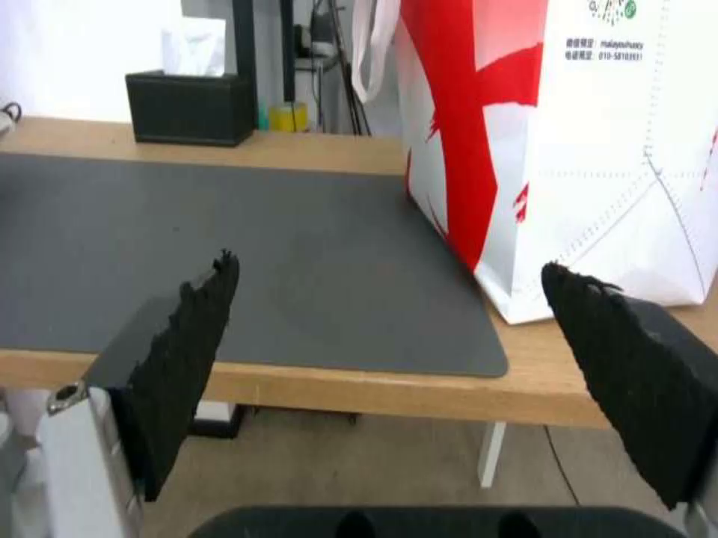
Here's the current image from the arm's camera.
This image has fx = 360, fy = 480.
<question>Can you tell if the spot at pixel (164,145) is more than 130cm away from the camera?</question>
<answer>Nope</answer>
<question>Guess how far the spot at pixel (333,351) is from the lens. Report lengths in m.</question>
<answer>Depth: 0.273m.</answer>
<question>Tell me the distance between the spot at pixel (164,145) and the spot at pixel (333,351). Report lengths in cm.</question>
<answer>Roughly 60.5cm.</answer>
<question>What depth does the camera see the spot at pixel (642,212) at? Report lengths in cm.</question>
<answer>28.8cm or so.</answer>
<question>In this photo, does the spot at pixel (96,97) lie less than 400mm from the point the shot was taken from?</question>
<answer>Nope</answer>
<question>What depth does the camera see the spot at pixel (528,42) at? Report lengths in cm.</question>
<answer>Its depth is about 25.1cm.</answer>
